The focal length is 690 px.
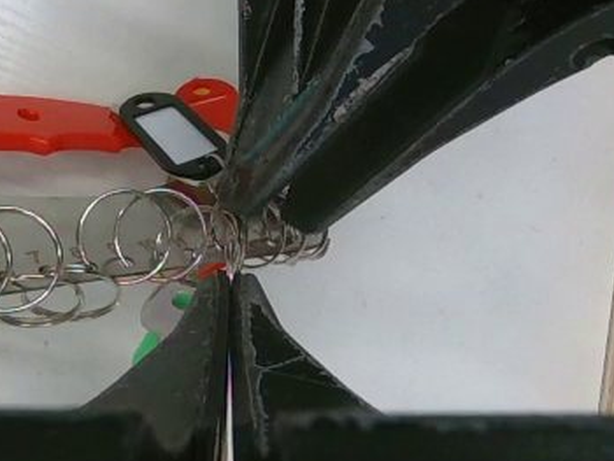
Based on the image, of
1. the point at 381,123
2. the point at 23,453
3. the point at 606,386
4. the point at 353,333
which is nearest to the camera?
the point at 23,453

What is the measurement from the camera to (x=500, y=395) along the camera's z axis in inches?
13.95

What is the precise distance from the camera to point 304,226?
0.170 m

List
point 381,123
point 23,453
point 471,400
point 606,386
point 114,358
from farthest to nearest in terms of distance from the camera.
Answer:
point 606,386, point 471,400, point 114,358, point 381,123, point 23,453

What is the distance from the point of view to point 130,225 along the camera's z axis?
0.156 m

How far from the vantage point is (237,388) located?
0.089 metres

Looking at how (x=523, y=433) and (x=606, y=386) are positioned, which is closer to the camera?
(x=523, y=433)

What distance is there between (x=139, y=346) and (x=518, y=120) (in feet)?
0.720

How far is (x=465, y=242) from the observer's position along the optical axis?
33.3 centimetres

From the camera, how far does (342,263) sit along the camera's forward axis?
291 millimetres

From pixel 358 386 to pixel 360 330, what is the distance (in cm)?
2.4

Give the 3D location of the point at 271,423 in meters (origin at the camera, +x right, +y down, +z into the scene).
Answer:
(-0.004, 0.020, 0.073)

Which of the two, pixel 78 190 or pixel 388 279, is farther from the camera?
pixel 388 279

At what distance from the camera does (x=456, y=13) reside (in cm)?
13.5

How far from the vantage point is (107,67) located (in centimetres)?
22.7

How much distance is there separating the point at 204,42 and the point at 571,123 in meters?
0.218

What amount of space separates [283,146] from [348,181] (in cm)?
2.1

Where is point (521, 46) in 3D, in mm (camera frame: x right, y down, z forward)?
(39, -34, 127)

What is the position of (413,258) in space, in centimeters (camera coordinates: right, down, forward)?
(4.7, 1.2, 31.5)

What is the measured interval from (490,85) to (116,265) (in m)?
0.087

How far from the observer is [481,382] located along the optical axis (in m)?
0.345

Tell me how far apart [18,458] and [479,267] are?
1.060 feet

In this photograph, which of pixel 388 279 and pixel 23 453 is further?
pixel 388 279
